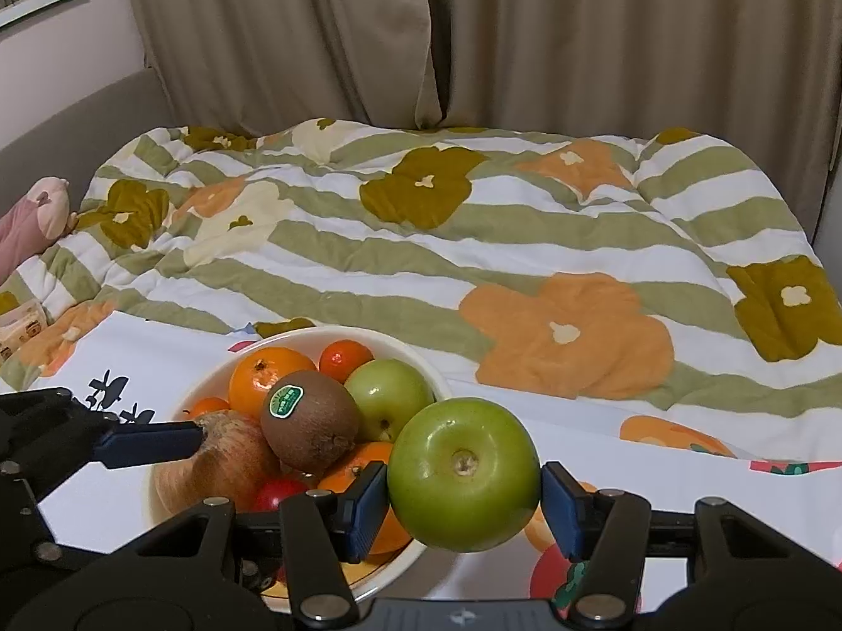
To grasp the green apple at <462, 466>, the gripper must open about 44 millimeters.
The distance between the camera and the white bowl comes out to 193 millimeters.
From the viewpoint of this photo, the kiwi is 208 millimeters away.
